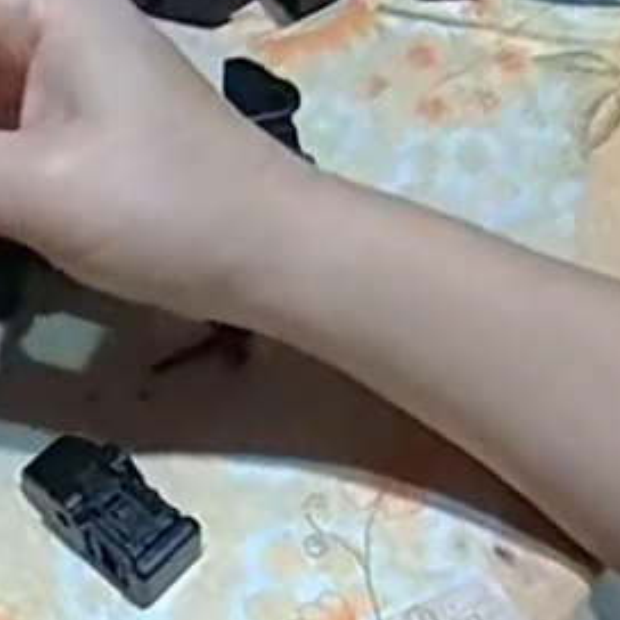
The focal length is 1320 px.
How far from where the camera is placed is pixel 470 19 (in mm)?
450

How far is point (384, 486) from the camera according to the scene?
0.350 metres

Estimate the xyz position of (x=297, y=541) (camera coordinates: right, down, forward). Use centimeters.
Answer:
(-0.3, 6.0, 34.0)

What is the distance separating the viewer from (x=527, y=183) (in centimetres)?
40.8

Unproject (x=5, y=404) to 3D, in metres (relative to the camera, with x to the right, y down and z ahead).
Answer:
(-0.084, 0.026, 0.359)

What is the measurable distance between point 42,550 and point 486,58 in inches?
8.53

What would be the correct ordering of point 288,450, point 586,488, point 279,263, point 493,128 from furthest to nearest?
point 493,128 > point 288,450 > point 586,488 > point 279,263

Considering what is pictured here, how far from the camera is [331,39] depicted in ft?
1.446

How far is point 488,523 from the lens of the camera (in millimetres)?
344

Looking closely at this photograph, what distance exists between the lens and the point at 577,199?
0.410 metres

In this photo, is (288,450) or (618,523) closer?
(618,523)

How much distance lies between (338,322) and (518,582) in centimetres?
9.2

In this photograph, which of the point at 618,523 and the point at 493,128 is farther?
the point at 493,128

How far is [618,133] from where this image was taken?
0.424 meters

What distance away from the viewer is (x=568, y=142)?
420 millimetres

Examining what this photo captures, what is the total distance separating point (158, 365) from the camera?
363 millimetres

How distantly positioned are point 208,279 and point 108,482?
7.4 cm

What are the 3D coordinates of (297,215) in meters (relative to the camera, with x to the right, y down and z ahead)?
(-0.003, -0.020, 0.287)

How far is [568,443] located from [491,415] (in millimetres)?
19

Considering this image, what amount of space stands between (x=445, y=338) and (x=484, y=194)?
0.114 m

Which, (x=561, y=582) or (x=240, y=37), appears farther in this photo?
(x=240, y=37)

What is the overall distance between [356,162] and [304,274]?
0.437ft

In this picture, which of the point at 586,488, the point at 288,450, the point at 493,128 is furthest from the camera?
the point at 493,128
